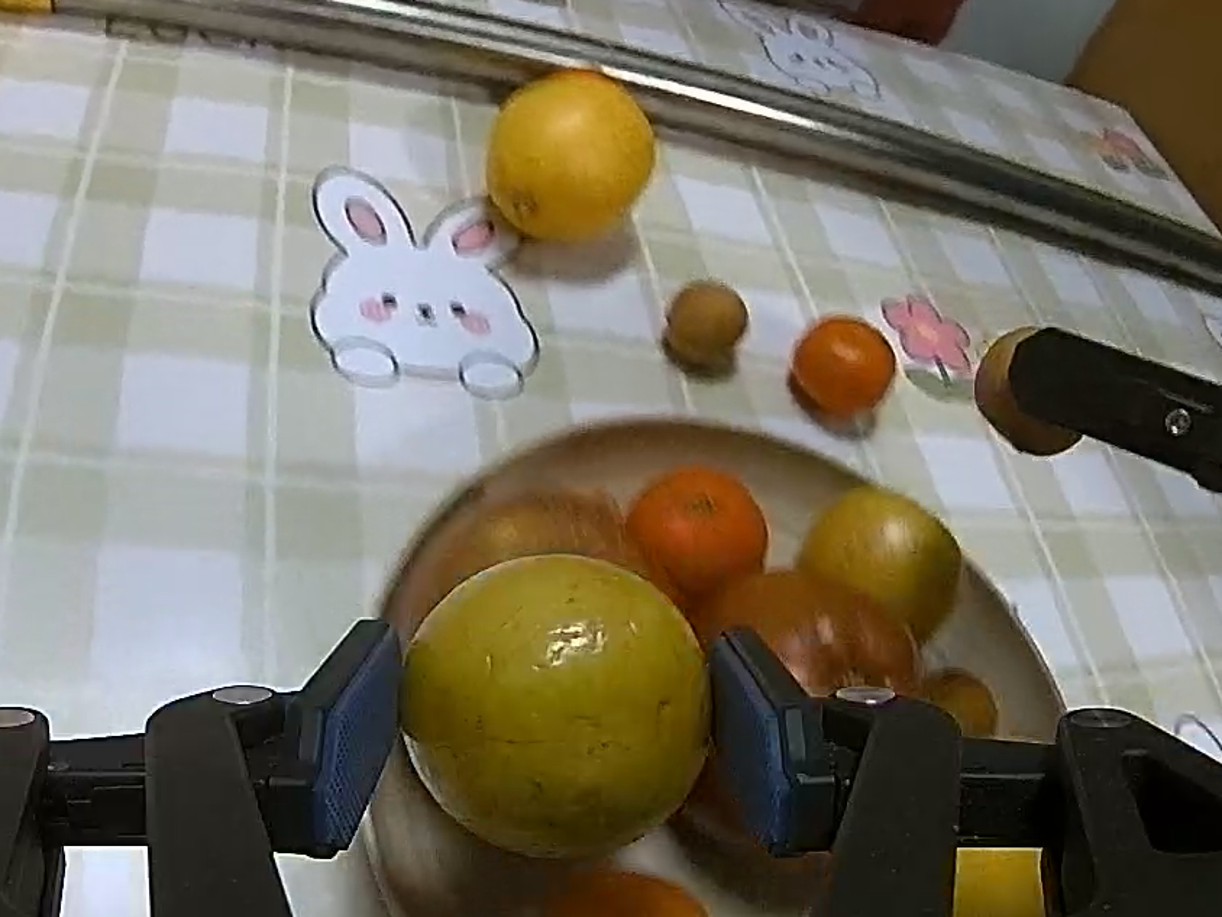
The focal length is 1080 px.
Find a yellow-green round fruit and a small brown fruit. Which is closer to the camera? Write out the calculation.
Yellow-green round fruit: at (556, 703), depth ≈ 13.1 cm
Small brown fruit: at (704, 322), depth ≈ 34.9 cm
Comparison: 13.1 < 34.9
Answer: yellow-green round fruit
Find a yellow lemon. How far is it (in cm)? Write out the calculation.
Position in the image: (571, 155)
Edges: (571, 70), (571, 245)
Span in the image = 245 − 70 = 175 px
Actual span ≈ 6.0 cm
Distance from the camera = focal length × actual span / span in the image = 1080 × 6.0 / 175 = 37.0 cm
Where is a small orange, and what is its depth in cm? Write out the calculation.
Position in the image: (841, 365)
Edges: (802, 336), (880, 398)
Span in the image = √((880 − 802)² + (398 − 336)²) = 100 px
Actual span ≈ 3.4 cm
Distance from the camera = focal length × actual span / span in the image = 1080 × 3.4 / 100 = 36.7 cm
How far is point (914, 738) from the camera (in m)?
0.094
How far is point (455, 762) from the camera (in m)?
0.132
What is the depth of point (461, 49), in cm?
41.0
